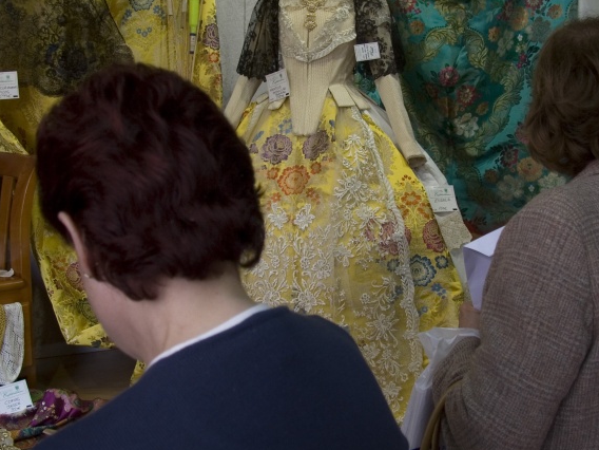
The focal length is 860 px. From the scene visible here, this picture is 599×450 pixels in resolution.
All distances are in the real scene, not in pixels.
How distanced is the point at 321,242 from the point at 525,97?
105 centimetres

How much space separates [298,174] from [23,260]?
3.03ft

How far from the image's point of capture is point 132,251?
75 cm

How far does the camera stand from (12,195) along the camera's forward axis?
2716mm

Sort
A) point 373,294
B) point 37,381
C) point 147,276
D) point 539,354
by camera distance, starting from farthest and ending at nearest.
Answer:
point 37,381 > point 373,294 > point 539,354 > point 147,276

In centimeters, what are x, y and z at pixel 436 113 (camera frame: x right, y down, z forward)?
(49, -40, 305)

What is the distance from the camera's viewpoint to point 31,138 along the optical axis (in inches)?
108

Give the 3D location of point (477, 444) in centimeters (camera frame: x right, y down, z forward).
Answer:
(23, 28, 113)

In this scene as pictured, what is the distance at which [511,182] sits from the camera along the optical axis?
9.75 ft

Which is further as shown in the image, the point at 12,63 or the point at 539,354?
the point at 12,63

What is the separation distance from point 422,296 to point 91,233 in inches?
70.4

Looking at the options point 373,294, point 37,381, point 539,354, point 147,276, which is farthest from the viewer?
point 37,381

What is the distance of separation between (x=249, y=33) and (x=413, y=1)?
610 millimetres

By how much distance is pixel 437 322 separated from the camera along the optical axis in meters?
2.47

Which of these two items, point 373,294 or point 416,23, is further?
point 416,23

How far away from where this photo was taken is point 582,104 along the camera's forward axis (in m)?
1.17

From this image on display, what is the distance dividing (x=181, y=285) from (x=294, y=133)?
6.05ft

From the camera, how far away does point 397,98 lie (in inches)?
104

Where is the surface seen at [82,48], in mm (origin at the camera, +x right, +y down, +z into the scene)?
(-686, -561, 2733)

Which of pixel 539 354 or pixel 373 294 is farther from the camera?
pixel 373 294

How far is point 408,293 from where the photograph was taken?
2.39m

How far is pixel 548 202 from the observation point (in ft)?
3.62

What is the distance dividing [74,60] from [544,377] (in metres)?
2.05
